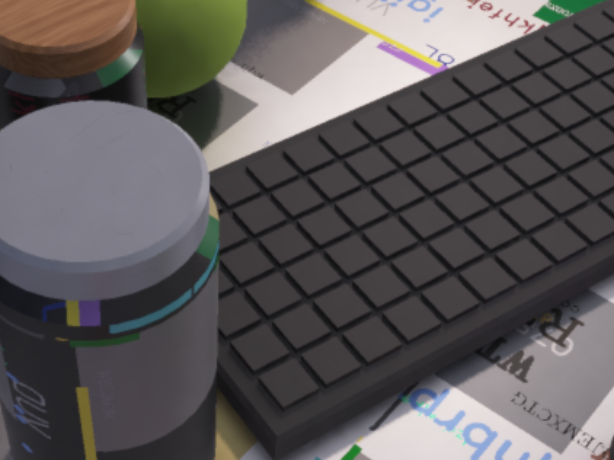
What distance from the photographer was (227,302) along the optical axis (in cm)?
45.0

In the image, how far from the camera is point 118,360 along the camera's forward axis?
321mm

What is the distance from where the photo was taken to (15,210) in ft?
1.009

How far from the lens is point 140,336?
31.7 cm

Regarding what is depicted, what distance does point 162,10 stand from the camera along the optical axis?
19.65 inches

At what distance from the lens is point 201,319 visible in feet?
1.105
